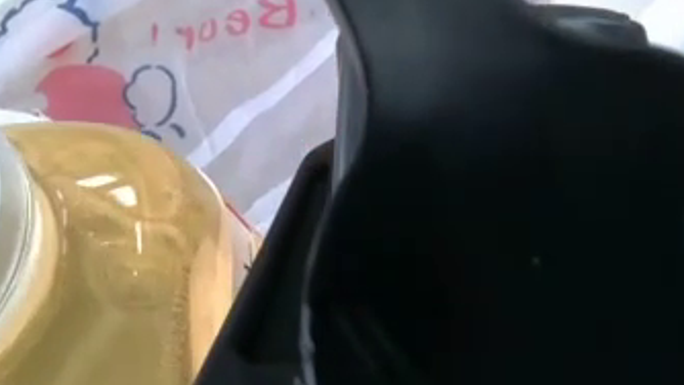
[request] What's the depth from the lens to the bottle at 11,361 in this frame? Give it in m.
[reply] The camera is 0.086 metres from the bottle at 11,361.
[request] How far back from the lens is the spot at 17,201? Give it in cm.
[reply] I'd say 8.2 centimetres.
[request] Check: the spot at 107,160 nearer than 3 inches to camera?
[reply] no
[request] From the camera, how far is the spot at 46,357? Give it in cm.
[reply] I'd estimate 8.9 centimetres.
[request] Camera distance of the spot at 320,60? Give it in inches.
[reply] The spot at 320,60 sits about 10.8 inches away.
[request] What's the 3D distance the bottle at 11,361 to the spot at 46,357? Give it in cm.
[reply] My estimate is 0.4 centimetres.
